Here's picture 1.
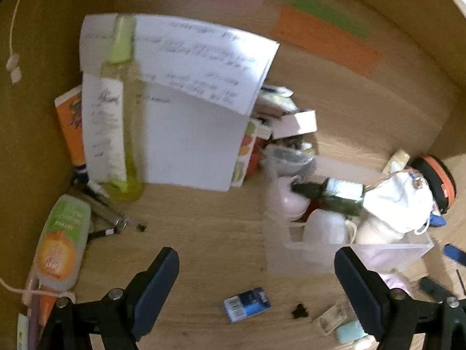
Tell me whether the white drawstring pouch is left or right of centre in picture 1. right
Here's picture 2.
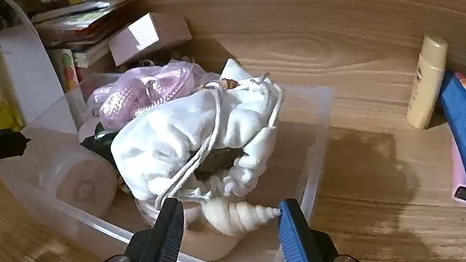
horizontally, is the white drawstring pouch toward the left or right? left
